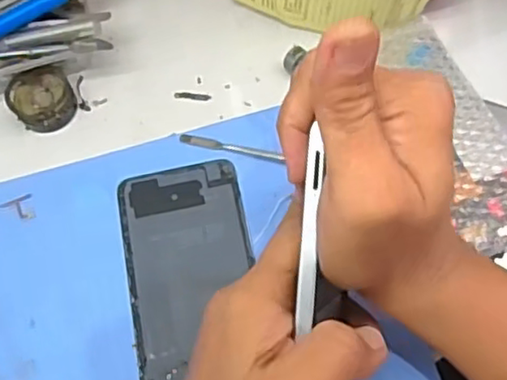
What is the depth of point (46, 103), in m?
0.41
